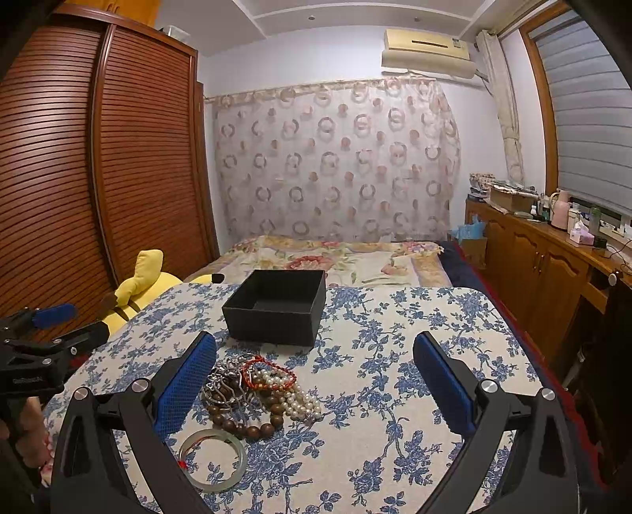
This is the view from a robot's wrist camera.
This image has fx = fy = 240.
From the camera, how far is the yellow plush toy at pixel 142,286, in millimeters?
627 mm.
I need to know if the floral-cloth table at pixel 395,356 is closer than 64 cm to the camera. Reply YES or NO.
YES.
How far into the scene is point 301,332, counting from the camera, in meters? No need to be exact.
0.31 m.
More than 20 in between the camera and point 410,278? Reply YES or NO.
YES.
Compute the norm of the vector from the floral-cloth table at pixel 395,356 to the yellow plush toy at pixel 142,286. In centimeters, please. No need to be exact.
73 cm.
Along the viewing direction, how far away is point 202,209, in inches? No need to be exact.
54 in.
